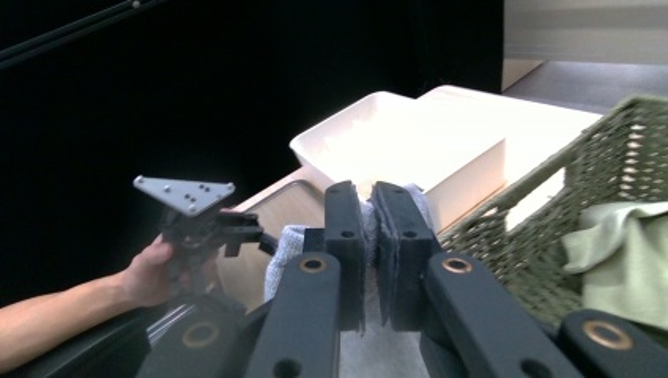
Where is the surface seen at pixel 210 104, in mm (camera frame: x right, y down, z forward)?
(-449, -308, 1253)

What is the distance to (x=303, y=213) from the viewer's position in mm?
539

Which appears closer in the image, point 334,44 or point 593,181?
point 593,181

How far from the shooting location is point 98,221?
1224 mm

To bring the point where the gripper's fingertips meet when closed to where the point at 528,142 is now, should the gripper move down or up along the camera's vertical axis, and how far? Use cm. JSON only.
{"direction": "up", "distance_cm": 7.5}

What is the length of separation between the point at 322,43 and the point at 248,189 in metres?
0.676

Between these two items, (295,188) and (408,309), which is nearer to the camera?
(408,309)

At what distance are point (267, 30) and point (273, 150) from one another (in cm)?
46.3

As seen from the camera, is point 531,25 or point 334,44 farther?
point 531,25

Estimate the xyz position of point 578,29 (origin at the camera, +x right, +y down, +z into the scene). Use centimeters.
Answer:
(99.0, -64.1, 136.1)

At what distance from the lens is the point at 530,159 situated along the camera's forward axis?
1.513ft

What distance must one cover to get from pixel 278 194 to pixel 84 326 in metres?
0.326

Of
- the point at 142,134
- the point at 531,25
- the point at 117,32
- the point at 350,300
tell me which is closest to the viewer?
the point at 350,300

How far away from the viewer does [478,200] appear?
1.379ft

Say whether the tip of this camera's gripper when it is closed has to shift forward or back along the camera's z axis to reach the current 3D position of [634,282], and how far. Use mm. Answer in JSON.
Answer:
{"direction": "forward", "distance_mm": 136}

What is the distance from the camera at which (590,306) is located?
27.1 cm

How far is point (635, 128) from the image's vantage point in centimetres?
31.7

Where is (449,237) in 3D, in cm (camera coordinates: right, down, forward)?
(8.7, 3.6, 25.5)

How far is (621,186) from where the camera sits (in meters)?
0.355

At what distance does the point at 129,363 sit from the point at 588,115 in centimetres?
72.7

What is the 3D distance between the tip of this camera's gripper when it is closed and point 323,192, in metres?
0.446

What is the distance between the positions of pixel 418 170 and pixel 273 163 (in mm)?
1031

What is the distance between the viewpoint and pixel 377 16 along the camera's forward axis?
1438 millimetres

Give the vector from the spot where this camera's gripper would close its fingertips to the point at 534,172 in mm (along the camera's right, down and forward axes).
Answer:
(155, -21, 162)

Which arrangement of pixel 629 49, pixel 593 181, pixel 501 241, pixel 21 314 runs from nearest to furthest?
pixel 501 241, pixel 593 181, pixel 21 314, pixel 629 49

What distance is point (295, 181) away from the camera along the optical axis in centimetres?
62.1

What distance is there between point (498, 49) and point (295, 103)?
814mm
